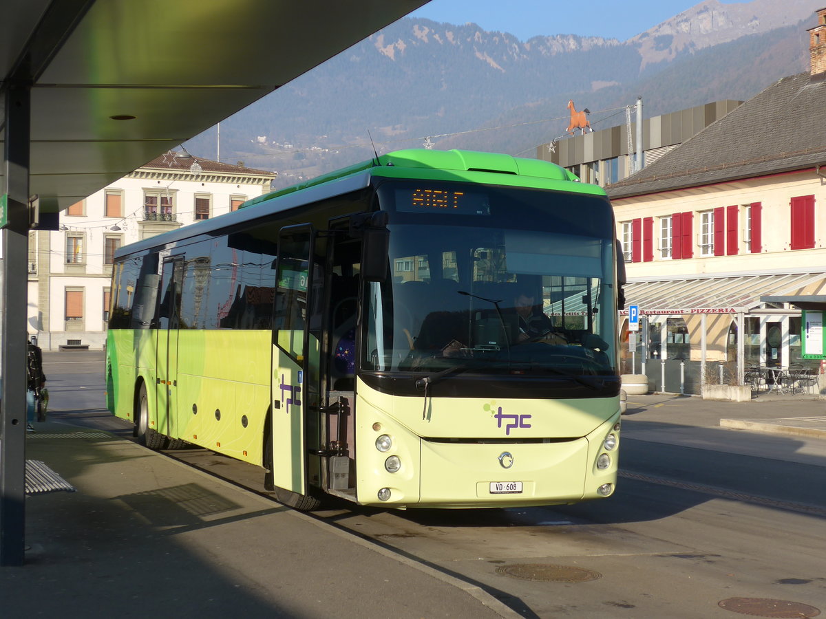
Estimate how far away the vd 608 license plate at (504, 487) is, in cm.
1113.0
